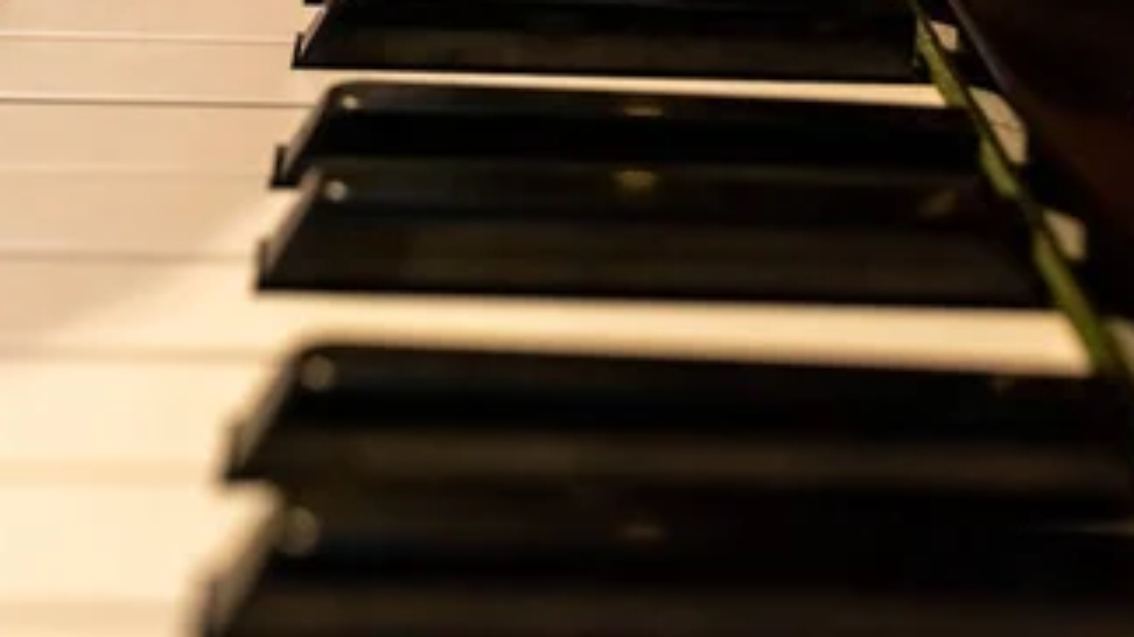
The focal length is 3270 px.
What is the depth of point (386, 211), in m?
0.385
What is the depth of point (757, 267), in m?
0.377
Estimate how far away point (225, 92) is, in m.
0.424
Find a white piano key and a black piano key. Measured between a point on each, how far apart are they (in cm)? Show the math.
White piano key: at (372, 316), depth ~ 36.8 cm
Black piano key: at (691, 428), depth ~ 35.1 cm
Difference across the image ~ 3.6 cm
Depth difference = 36.8 - 35.1 = 1.7 cm
Total distance = sqrt(difference across the image**2 + depth difference**2) = sqrt(3.6**2 + 1.7**2) = 4.0 cm
